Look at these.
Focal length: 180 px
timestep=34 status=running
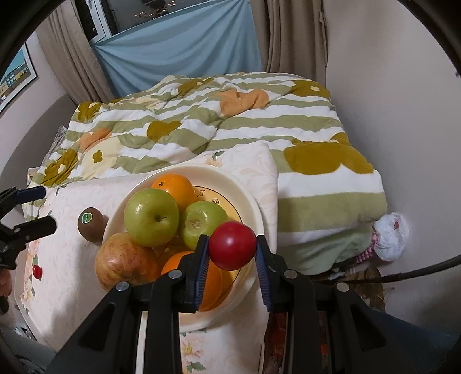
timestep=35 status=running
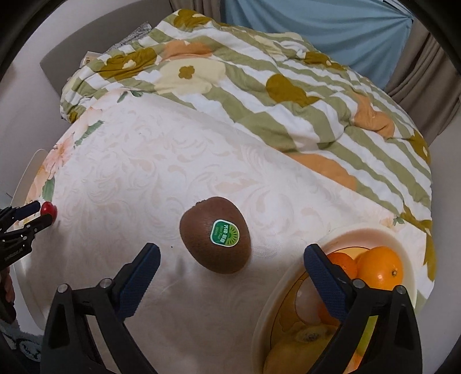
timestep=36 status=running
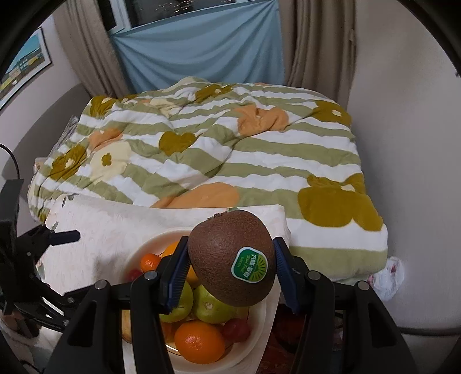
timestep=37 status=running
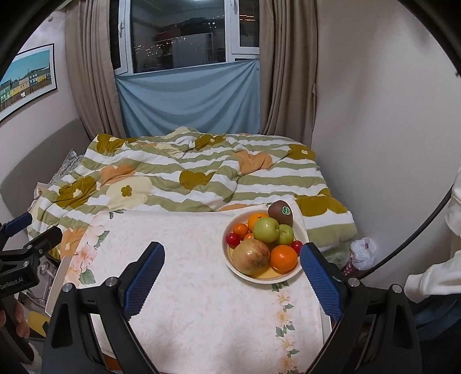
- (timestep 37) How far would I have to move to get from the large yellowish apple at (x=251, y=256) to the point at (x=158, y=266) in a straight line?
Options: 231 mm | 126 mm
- 231 mm
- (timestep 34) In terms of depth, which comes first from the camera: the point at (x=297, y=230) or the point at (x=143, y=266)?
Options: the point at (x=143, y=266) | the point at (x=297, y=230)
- the point at (x=143, y=266)
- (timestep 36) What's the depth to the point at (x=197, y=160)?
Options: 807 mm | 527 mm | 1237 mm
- 527 mm
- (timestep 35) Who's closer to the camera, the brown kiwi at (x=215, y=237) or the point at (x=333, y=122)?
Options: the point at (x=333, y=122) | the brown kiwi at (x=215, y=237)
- the brown kiwi at (x=215, y=237)
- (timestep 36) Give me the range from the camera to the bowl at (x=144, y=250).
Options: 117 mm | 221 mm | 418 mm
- 221 mm
